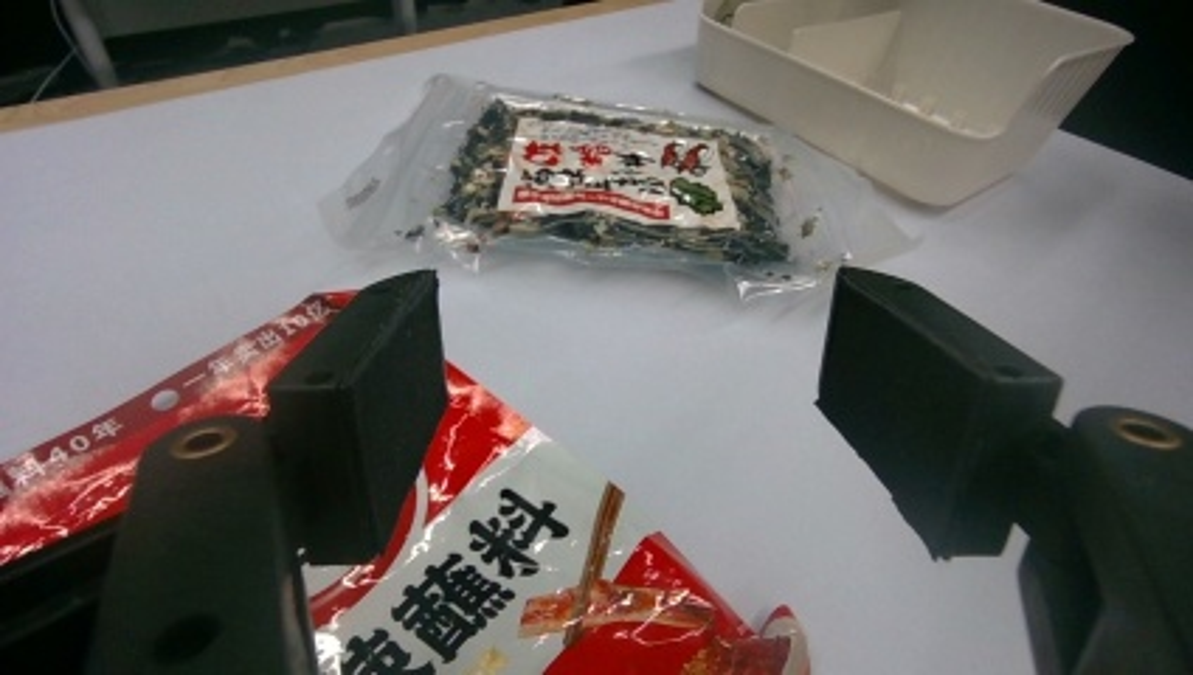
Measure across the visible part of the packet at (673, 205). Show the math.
True span ≈ 26.2 cm
Opposite edges: (369, 158), (866, 236)
Span in the image = sqrt((866 - 369)^2 + (236 - 158)^2) = 503 px
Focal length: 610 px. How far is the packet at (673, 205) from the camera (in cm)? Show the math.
Distance = focal length * true span / span in the image = 610 * 26.2 / 503 = 31.8 cm
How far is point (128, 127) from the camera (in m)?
0.33
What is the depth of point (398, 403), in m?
0.09
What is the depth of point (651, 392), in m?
0.24
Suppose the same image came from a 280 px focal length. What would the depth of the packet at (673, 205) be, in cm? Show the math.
Distance = focal length * true span / span in the image = 280 * 26.2 / 503 = 14.6 cm
